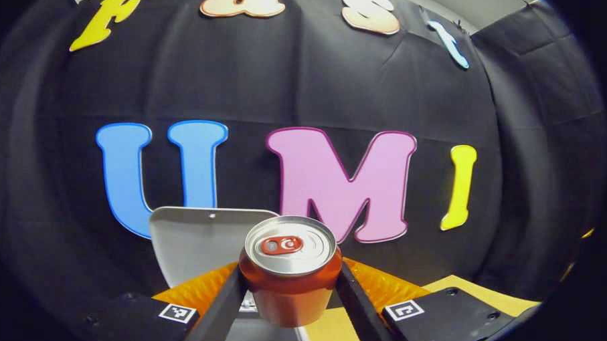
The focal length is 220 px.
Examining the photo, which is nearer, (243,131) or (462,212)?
(243,131)

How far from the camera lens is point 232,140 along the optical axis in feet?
1.307

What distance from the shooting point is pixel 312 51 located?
420 mm

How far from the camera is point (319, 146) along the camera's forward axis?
16.85 inches

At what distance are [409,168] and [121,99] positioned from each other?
2.290ft

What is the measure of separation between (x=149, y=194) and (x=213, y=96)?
27.3 centimetres

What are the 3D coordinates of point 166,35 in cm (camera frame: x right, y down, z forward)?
(-32.9, -36.8, 33.5)

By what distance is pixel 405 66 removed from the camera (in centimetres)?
45.2

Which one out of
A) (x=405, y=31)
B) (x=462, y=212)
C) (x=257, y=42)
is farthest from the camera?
(x=462, y=212)

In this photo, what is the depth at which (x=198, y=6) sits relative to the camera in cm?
35.0

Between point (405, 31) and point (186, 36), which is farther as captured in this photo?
point (405, 31)

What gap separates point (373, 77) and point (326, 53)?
12.7cm

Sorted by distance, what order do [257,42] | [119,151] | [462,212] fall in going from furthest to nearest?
[462,212]
[257,42]
[119,151]

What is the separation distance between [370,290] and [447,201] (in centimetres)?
54.0

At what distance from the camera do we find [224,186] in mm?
402

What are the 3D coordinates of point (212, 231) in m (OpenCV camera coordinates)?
(-0.109, 0.086, 0.234)

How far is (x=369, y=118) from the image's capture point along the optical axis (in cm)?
44.5

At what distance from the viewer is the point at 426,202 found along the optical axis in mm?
482

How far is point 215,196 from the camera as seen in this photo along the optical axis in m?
0.398

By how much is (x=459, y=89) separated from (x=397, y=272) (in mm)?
633

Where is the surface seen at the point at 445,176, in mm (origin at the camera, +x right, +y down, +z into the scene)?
(383, 26, 484)

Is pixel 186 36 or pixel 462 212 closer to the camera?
pixel 186 36

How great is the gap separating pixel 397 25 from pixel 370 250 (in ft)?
2.340
